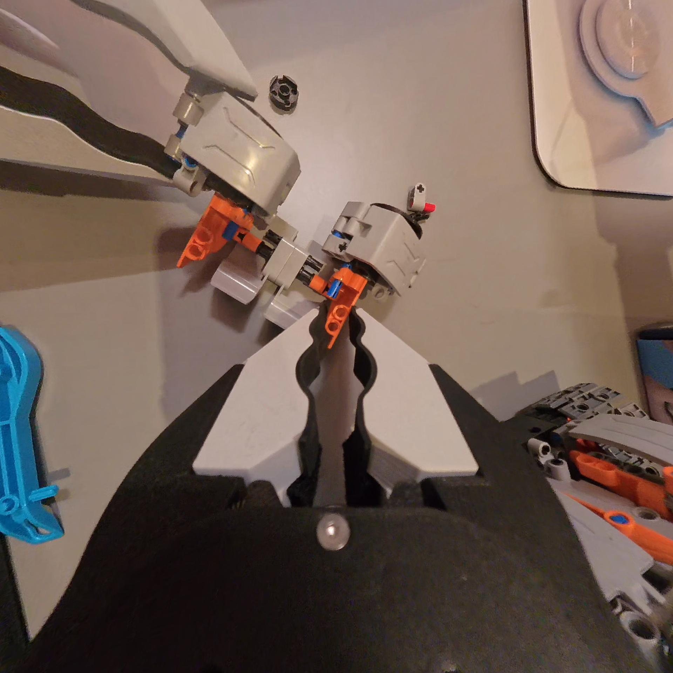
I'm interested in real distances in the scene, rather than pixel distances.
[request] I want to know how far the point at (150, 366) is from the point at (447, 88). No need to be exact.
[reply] Approximately 25 cm.
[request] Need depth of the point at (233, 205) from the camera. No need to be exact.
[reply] Approximately 12 cm.
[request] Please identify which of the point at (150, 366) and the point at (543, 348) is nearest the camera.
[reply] The point at (150, 366).
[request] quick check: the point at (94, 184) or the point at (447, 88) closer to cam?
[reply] The point at (94, 184).
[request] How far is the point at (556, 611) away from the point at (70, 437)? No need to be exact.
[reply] Approximately 18 cm.
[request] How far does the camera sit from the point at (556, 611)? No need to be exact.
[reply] Approximately 4 cm.
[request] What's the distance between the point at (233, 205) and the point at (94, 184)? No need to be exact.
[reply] Approximately 8 cm.
